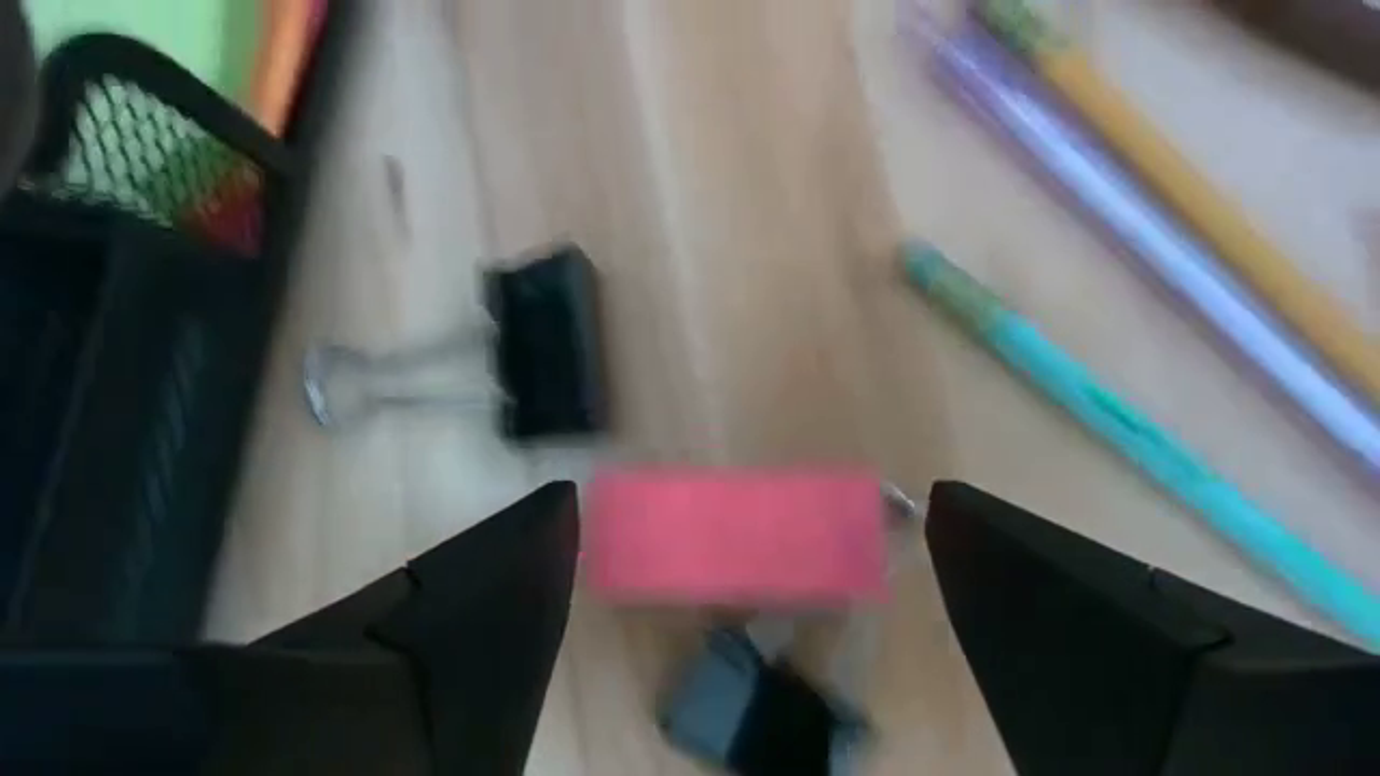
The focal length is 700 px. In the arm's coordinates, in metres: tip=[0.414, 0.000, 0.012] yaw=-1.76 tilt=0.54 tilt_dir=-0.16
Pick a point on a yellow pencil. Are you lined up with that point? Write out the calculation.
Yellow pencil: at (1204, 208)
Going straight down, the gripper lands at: (756, 517)
Offset right in the picture ≈ 0.086 m
Offset up in the picture ≈ 0.057 m
Picture right, in the arm's axes = (cos(yaw), sin(yaw)) = (cos(-1.76), sin(-1.76)) = (-0.188, -0.982)
Picture up, in the arm's axes = (-sin(yaw), cos(yaw)) = (0.982, -0.188)
Move = offset right * picture right + offset up * picture up = 0.086 * (-0.188, -0.982) + 0.057 * (0.982, -0.188) = (0.040, -0.095) m
New position = tip + move = (0.414, 0.000) + (0.040, -0.095) = (0.454, -0.095) m
Distance to move = sqrt(0.040^2 + (-0.095)^2) = 0.103 m
Lined up (within 0.02 m)? 0.103 >= 0.02, so no
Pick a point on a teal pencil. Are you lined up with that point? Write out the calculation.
Teal pencil: at (1329, 589)
Going straight down, the gripper lands at: (756, 517)
Offset right in the picture ≈ 0.100 m
Offset up in the picture ≈ -0.012 m
Picture right, in the arm's axes = (cos(yaw), sin(yaw)) = (cos(-1.76), sin(-1.76)) = (-0.188, -0.982)
Picture up, in the arm's axes = (-sin(yaw), cos(yaw)) = (0.982, -0.188)
Move = offset right * picture right + offset up * picture up = 0.100 * (-0.188, -0.982) + (-0.012) * (0.982, -0.188) = (-0.031, -0.096) m
New position = tip + move = (0.414, 0.000) + (-0.031, -0.096) = (0.383, -0.096) m
Distance to move = sqrt((-0.031)^2 + (-0.096)^2) = 0.101 m
Lined up (within 0.02 m)? 0.101 >= 0.02, so no
